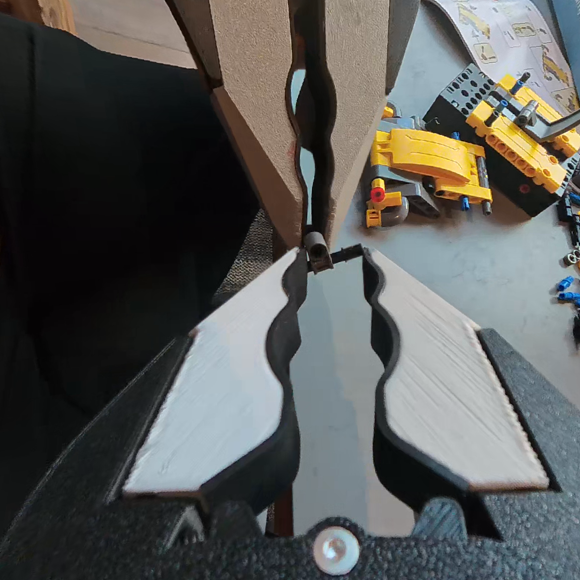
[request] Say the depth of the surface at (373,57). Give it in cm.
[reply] 13.9cm
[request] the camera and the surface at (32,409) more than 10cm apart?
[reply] yes
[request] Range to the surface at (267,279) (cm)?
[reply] 11.7cm
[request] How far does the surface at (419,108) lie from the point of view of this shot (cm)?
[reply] 27.6cm
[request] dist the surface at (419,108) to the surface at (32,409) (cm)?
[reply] 31.2cm
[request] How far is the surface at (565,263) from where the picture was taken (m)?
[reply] 0.253m
